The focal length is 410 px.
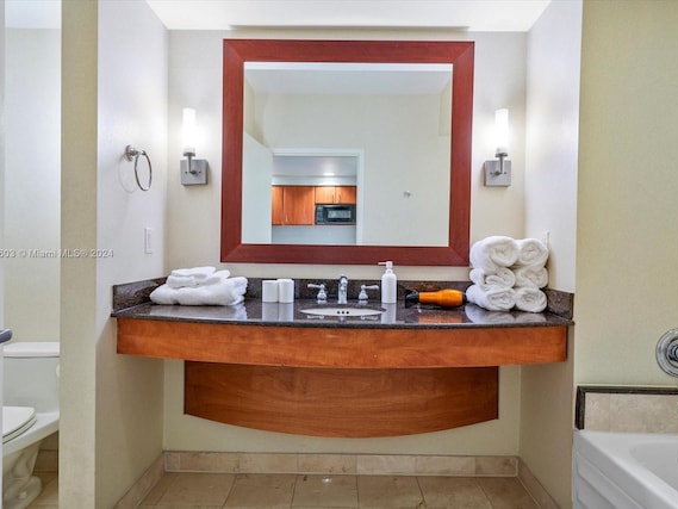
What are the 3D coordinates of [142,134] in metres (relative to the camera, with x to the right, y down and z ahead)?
(-0.89, -0.54, 1.86)

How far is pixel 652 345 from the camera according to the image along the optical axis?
1.60 meters

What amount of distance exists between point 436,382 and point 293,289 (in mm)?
849

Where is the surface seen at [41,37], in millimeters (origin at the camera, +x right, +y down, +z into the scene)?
(-1523, -1108, 2109)

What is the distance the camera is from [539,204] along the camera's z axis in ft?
6.28

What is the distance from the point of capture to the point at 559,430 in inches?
66.6

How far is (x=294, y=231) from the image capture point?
2.11m

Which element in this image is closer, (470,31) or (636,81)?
(636,81)

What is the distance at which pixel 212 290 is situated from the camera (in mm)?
1836

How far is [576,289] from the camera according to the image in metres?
1.60

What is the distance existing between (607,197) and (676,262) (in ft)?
1.20

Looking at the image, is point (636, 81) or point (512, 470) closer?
point (636, 81)

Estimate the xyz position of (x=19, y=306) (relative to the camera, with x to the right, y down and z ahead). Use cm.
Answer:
(-164, 27, 212)

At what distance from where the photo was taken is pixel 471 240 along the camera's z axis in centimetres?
209

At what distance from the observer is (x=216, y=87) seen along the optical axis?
2114mm

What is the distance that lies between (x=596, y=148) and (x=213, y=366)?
1.96 meters

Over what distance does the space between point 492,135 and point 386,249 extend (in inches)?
31.2

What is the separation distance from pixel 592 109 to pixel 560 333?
88 centimetres

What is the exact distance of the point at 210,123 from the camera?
2120 mm

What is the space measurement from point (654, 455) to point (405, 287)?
1.15 m

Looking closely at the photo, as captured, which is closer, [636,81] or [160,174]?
[636,81]
